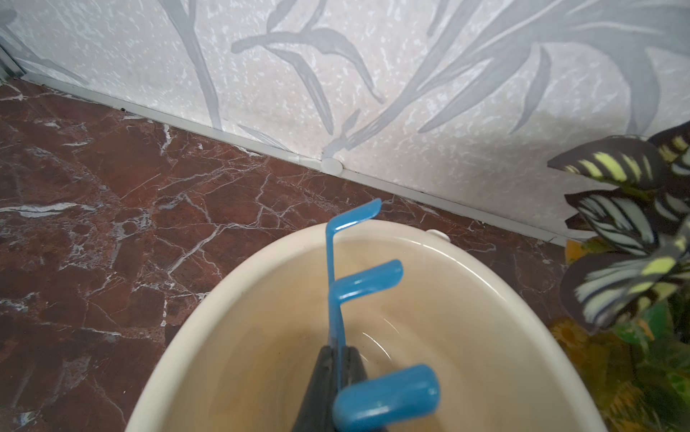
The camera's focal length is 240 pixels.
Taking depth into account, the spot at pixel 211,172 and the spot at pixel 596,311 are 16.6 inches apart.
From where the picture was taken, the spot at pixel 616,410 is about 5.1 inches away.
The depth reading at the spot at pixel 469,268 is 5.8 inches.
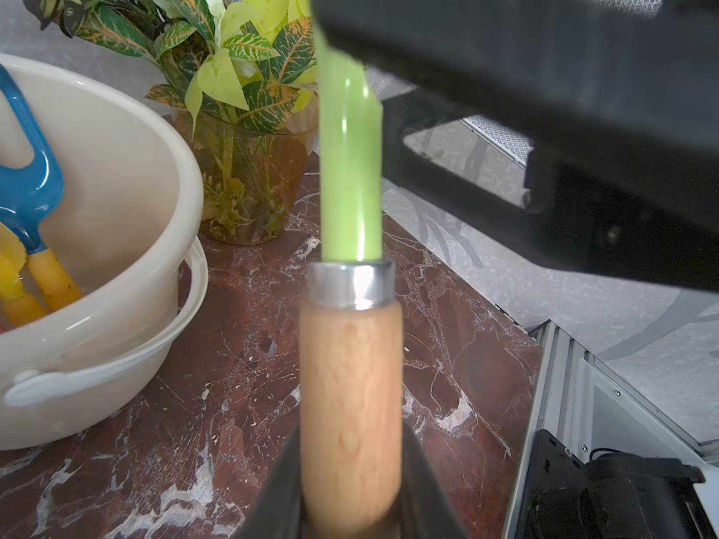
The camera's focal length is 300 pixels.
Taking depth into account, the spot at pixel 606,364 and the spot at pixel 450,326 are 12.7 inches apart.
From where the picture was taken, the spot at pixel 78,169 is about 9.5 inches away.
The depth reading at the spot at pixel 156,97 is 9.1 inches.
